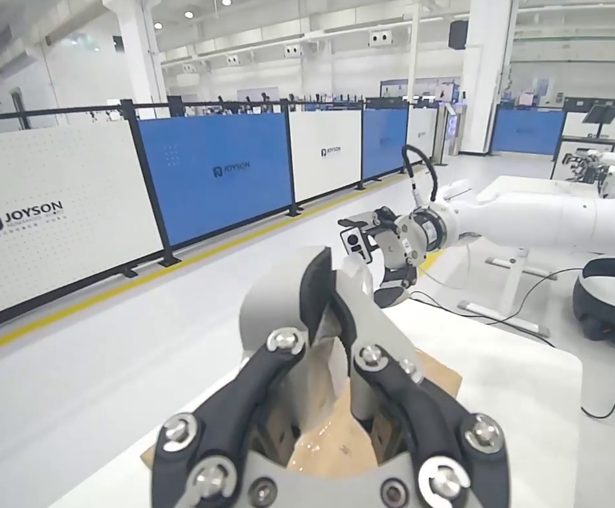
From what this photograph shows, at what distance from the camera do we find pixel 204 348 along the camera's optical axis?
160.3cm

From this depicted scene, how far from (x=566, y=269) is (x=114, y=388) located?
9.553 feet

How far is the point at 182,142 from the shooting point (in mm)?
2383

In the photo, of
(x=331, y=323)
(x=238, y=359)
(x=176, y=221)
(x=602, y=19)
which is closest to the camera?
(x=331, y=323)

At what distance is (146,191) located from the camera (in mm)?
2277

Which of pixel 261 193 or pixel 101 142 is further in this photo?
pixel 261 193

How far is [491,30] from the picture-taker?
4577 mm

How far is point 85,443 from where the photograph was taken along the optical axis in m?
1.145

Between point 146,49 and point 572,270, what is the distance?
662.4cm

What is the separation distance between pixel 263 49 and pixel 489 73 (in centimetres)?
430.0

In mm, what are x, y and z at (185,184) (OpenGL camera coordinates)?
(-937, 532, -2487)

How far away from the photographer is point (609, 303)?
1.356 meters

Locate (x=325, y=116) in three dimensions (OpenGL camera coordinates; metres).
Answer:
(0.194, 1.490, -3.444)

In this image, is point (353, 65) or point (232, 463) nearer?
point (232, 463)

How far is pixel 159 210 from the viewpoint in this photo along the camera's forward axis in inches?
93.59

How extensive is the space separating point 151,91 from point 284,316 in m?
6.396

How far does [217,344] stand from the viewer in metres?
1.624

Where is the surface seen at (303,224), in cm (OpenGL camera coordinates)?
(-3.1, 29.2, -315.7)

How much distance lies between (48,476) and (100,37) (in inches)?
265.54

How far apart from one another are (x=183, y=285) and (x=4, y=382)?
3.340 feet

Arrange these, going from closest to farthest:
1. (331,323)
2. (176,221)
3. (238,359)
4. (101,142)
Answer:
(331,323)
(238,359)
(101,142)
(176,221)

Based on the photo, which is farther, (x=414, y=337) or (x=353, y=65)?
(x=353, y=65)

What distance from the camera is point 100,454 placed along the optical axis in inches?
43.21
